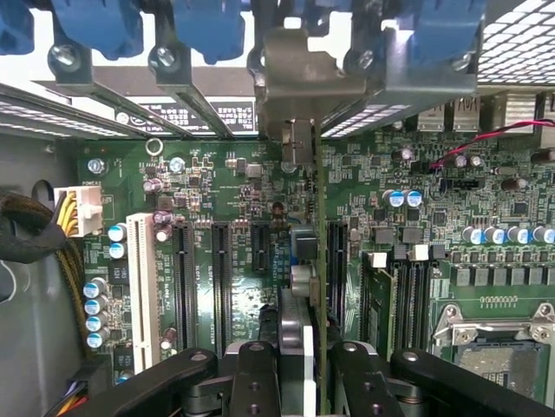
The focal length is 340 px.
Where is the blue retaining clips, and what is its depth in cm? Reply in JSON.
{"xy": [208, 27], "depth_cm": 6.0}
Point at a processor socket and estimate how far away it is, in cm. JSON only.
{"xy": [494, 347], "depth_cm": 19.4}
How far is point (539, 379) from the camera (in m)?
0.198
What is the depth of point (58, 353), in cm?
16.9
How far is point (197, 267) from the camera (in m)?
0.184
